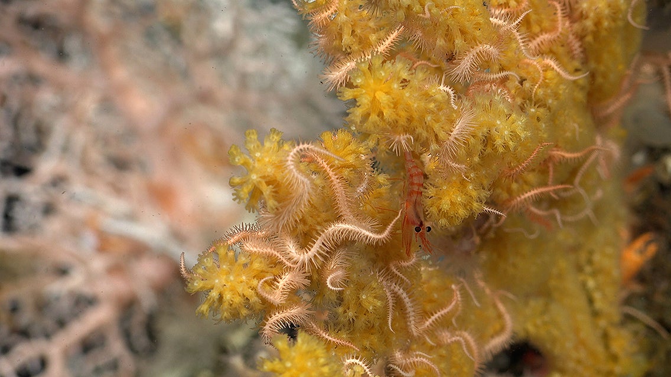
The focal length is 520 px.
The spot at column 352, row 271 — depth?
22.6 cm
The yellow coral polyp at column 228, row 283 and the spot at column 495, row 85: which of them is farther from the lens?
the spot at column 495, row 85
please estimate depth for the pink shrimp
23.6 cm
